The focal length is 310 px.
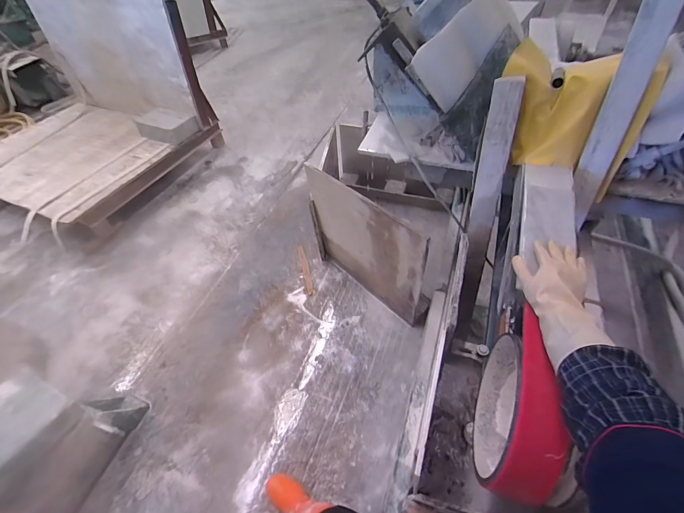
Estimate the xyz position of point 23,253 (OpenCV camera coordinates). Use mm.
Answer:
(-1817, -20, 1795)

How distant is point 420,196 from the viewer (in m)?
1.678

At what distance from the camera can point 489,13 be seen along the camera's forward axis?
684 mm

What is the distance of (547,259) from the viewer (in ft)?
1.843

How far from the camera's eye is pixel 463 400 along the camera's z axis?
117.5cm

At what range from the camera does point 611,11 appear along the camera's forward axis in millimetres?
1684

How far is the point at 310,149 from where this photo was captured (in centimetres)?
214.0

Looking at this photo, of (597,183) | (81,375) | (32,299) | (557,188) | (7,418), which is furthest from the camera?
(32,299)

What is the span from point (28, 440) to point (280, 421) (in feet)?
2.328

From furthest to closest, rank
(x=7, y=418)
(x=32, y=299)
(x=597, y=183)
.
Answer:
(x=32, y=299)
(x=7, y=418)
(x=597, y=183)

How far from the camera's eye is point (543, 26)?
3.845 feet

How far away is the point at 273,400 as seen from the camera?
1.206 m

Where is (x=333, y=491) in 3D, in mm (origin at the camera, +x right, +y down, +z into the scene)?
(-29, 771, 1033)

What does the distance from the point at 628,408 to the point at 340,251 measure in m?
1.169

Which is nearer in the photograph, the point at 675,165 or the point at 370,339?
the point at 675,165

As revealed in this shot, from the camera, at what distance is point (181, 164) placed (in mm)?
2124

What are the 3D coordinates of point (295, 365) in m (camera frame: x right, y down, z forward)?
(-0.192, 0.446, 1.286)

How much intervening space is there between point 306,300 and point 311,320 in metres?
0.110

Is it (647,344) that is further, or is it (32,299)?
(32,299)

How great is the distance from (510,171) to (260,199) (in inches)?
55.54

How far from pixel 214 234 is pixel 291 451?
1149 millimetres

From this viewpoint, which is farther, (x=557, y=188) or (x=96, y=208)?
(x=96, y=208)

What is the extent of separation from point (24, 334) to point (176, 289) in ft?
2.000
